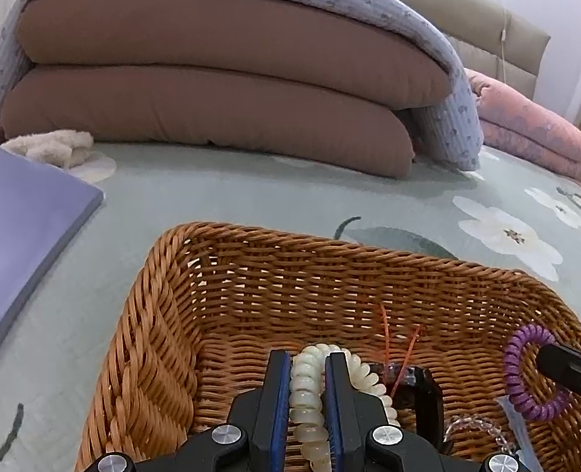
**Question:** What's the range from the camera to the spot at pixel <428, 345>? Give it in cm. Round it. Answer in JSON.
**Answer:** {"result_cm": 24}

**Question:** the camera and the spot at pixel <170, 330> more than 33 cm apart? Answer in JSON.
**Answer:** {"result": false}

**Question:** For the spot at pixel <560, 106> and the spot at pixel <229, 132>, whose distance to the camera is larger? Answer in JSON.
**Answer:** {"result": "spot at pixel <560, 106>"}

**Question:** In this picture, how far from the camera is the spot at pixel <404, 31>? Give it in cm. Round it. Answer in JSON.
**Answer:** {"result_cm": 46}

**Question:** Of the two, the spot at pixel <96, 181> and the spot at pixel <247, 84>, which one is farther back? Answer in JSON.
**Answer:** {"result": "spot at pixel <247, 84>"}

